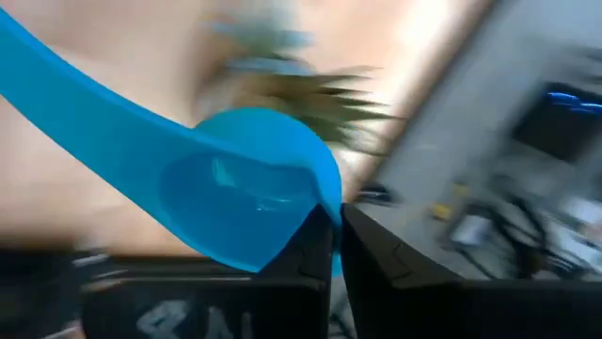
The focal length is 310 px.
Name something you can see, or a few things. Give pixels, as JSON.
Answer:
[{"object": "light blue cup", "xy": [235, 198]}]

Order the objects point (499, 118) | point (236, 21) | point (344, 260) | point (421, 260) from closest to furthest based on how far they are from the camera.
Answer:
1. point (421, 260)
2. point (344, 260)
3. point (236, 21)
4. point (499, 118)

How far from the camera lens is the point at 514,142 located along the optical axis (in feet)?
7.207

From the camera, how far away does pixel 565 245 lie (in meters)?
2.343

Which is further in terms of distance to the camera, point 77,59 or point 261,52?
point 261,52

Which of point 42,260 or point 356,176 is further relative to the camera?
point 356,176

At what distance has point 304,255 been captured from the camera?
67 millimetres

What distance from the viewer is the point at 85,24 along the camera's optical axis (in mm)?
208

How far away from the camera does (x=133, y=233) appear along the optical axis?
0.316 metres

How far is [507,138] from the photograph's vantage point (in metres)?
2.166

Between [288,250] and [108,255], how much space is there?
1.055 ft

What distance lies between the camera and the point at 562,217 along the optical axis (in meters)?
2.402

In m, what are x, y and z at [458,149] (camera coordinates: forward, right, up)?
(1.971, 1.034, 0.121)

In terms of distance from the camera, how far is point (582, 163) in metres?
2.226

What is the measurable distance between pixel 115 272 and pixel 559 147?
280.9 cm

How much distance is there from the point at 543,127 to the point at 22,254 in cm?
281.0

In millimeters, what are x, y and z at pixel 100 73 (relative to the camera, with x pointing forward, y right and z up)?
(227, -151, 71)

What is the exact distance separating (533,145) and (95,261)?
2798 millimetres
